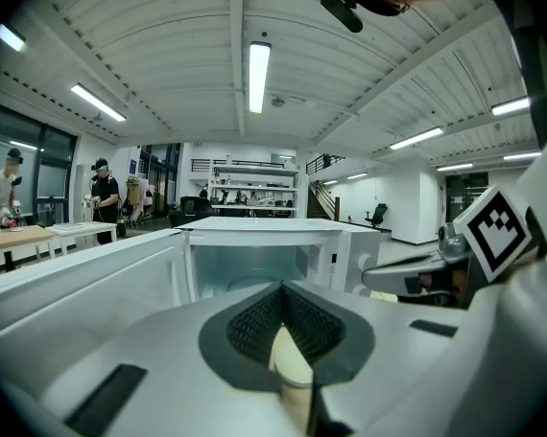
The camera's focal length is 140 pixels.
Measured from the camera, the open microwave located at (263, 263) is 0.6 m away.
The range from the camera to the spot at (384, 169) is 4.3 m.
The camera sees the spot at (250, 112) at a depth of 2.5 m.
Seen from the camera, the spot at (154, 197) lies at a depth of 4.4 m.
